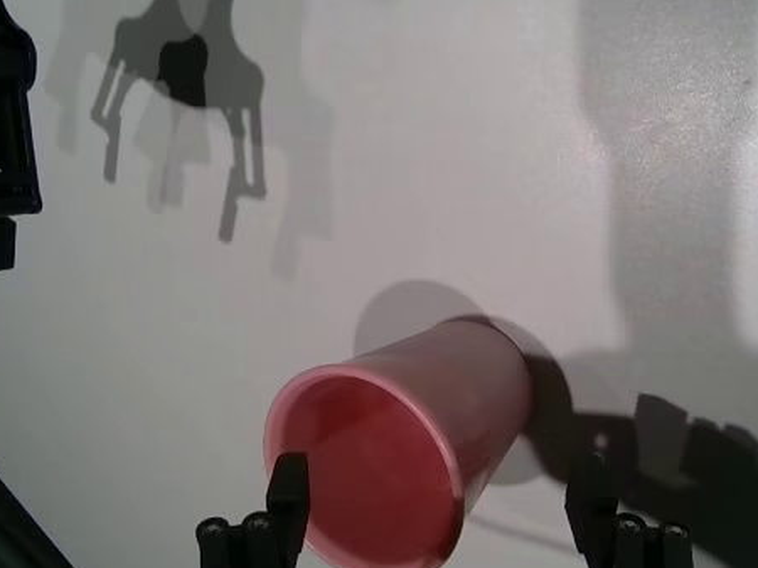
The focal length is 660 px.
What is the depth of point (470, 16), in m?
0.23
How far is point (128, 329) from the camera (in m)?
0.36
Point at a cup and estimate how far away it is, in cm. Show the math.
Pixel: (395, 440)
Edge pixels: (318, 554), (453, 320)
Size in the image = √((453 − 318)² + (554 − 320)²) = 270 px
Physical size ≈ 9.4 cm
Depth = focal length × physical size / size in the image = 660 × 9.4 / 270 = 23.0 cm
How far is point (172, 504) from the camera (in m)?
0.37
